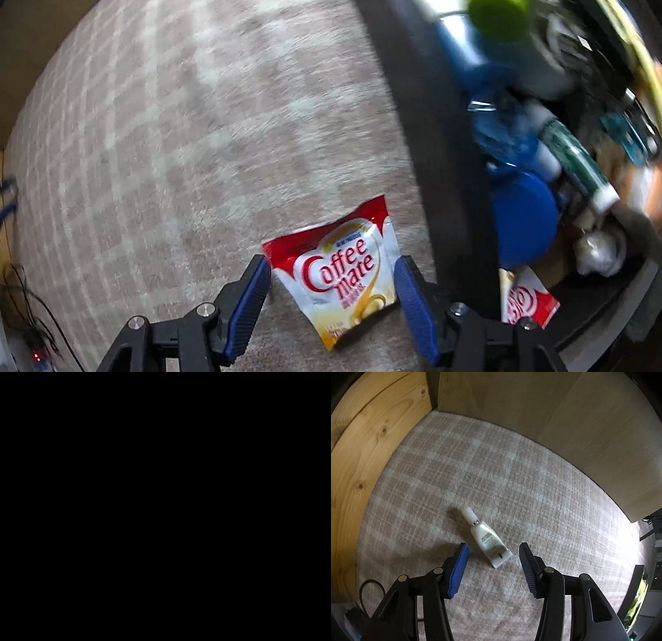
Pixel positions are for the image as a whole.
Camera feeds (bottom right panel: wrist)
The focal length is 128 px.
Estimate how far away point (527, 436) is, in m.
0.155
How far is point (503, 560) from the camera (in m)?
0.110
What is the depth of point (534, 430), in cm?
14.4
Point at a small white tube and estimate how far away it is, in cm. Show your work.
Location: (486, 538)
Endpoints: (461, 509), (504, 562)
Size in the image = √((504 - 461)² + (562 - 509)²) = 68 px
Real size ≈ 6.4 cm
Distance = focal length · real size / size in the image = 128 · 6.4 / 68 = 12.0 cm
